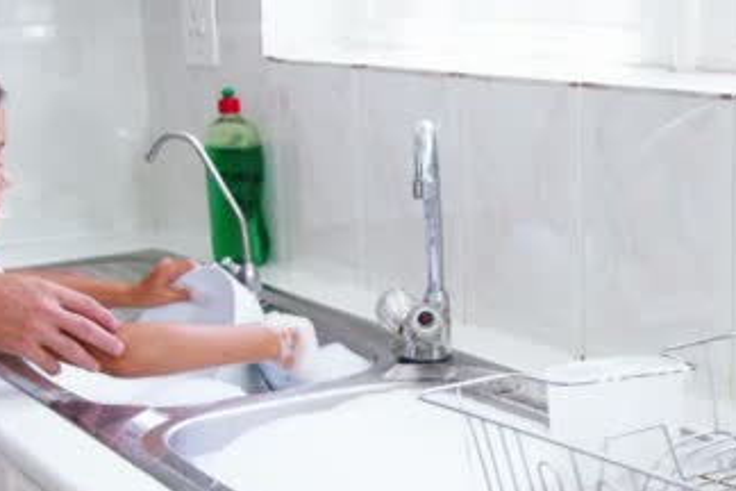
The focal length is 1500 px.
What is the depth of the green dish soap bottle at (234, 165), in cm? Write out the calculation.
Opposite edges: (227, 88), (240, 262)
True size ≈ 25.1 cm
Size in pixels = √((240 − 227)² + (262 − 88)²) = 174 px
Depth = focal length × true size / size in pixels = 1500 × 25.1 / 174 = 216.4 cm
